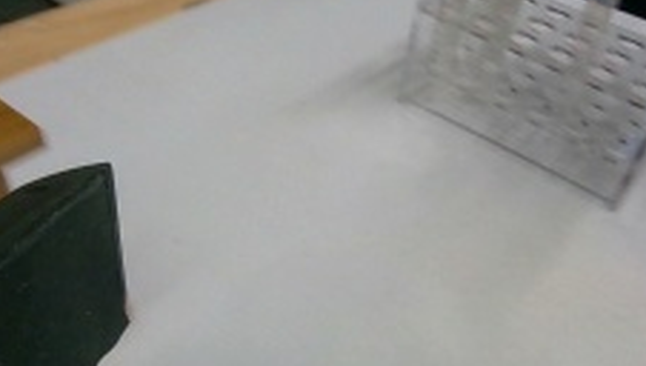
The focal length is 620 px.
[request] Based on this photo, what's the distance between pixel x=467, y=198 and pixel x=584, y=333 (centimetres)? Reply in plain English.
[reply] Best guess: 9.6 cm.
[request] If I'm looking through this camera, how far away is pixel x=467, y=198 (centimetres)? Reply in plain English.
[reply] 34.4 cm.
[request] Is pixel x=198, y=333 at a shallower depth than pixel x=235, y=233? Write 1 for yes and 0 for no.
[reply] 1
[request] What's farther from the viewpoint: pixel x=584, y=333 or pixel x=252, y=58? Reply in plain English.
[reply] The farther one is pixel x=252, y=58.
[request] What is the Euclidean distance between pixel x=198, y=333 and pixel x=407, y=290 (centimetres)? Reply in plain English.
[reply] Roughly 9.6 cm in a straight line.
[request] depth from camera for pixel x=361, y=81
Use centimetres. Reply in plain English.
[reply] About 42.7 cm from the camera.
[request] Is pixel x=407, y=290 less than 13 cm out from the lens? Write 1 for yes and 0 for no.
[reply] 0
